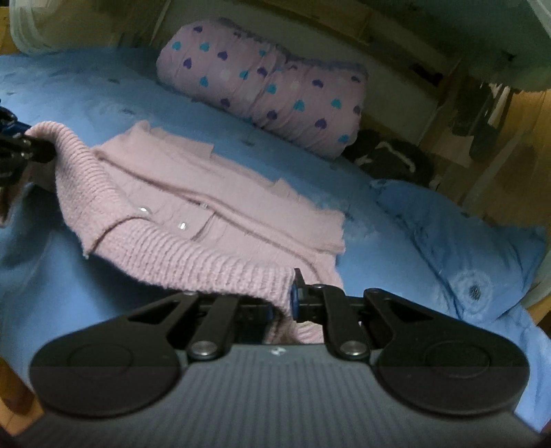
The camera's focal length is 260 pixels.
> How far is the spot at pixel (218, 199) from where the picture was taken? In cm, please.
34.8 centimetres
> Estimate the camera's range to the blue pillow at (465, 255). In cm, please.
49.8 centimetres
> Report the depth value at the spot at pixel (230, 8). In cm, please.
117.2 centimetres
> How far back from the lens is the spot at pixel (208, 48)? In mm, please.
806 millimetres
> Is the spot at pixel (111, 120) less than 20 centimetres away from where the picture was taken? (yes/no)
no
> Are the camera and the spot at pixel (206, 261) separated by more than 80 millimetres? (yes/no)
yes
